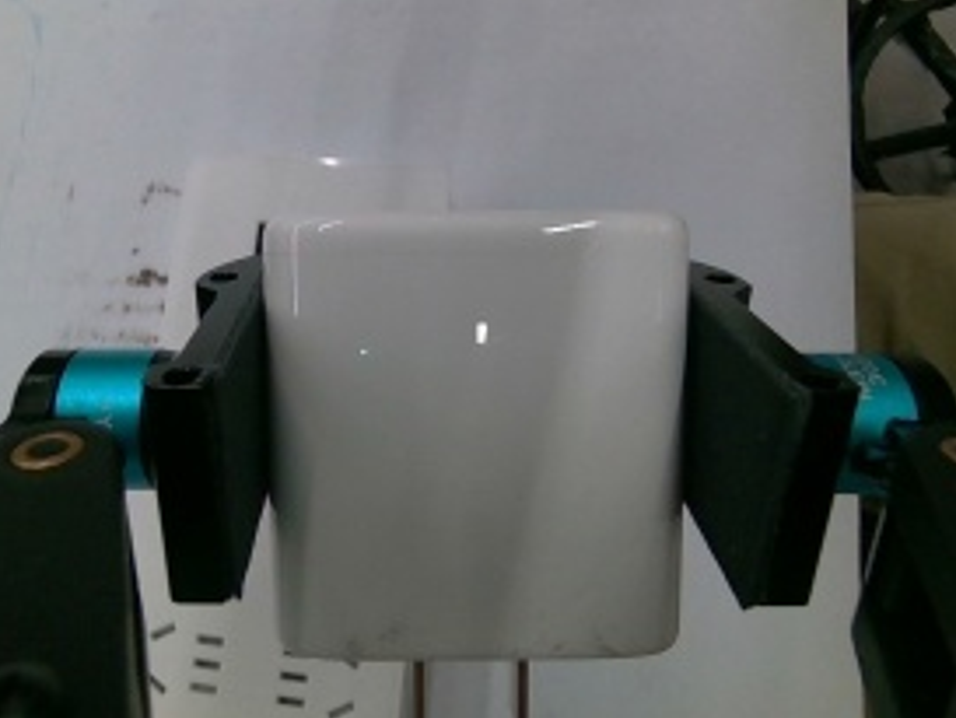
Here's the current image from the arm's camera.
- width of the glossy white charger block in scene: 4.0 cm.
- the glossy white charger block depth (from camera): 7.4 cm.
